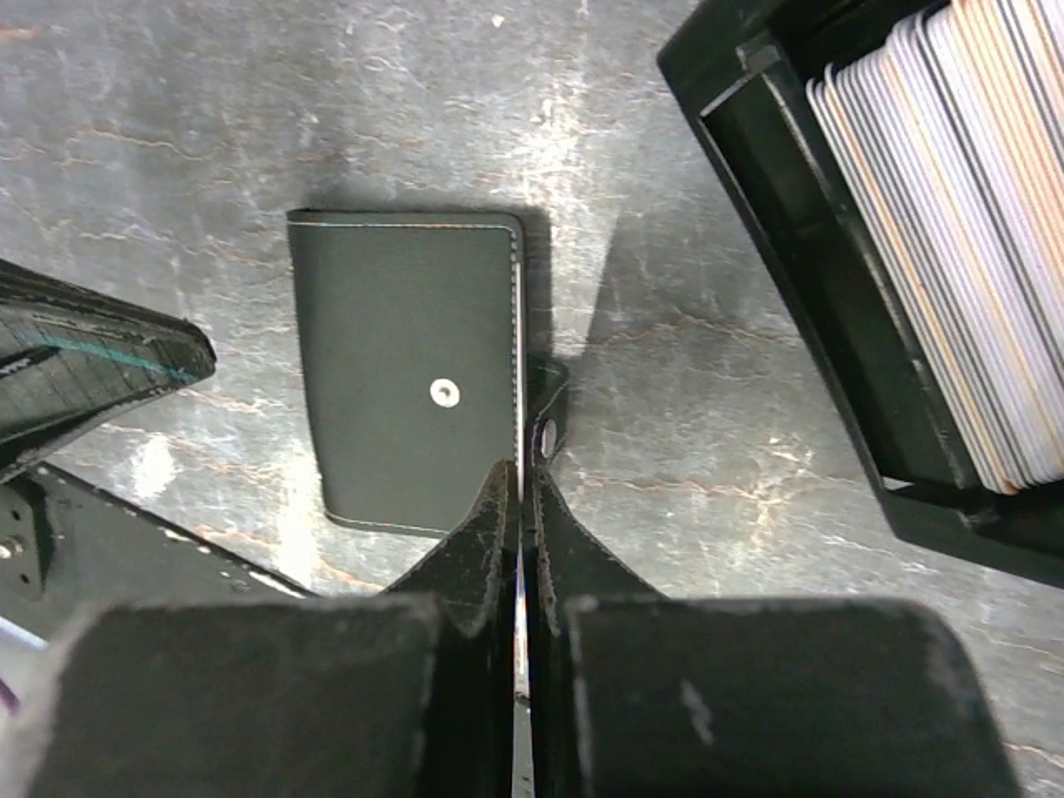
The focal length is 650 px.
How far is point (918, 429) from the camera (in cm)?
12.9
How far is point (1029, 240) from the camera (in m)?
0.11
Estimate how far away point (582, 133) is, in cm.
17.1
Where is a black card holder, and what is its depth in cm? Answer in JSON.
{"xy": [408, 298], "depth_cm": 19.1}
